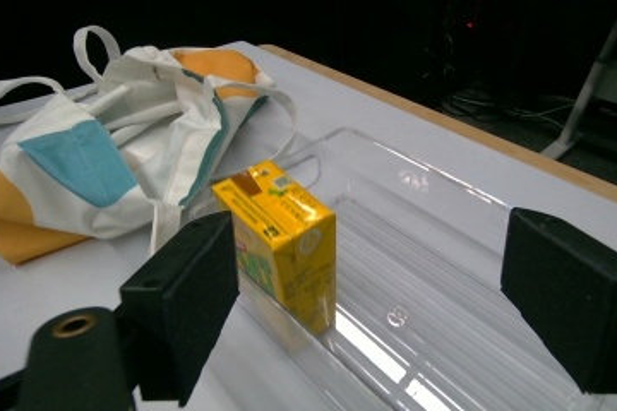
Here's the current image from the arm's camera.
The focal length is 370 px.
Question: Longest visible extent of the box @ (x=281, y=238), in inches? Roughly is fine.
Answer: approximately 4 in

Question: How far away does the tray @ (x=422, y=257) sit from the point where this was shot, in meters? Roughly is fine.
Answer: approximately 0.32 m

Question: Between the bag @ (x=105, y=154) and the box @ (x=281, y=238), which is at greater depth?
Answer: the bag

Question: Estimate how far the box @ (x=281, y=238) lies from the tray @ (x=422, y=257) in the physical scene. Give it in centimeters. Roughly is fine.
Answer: approximately 17 cm

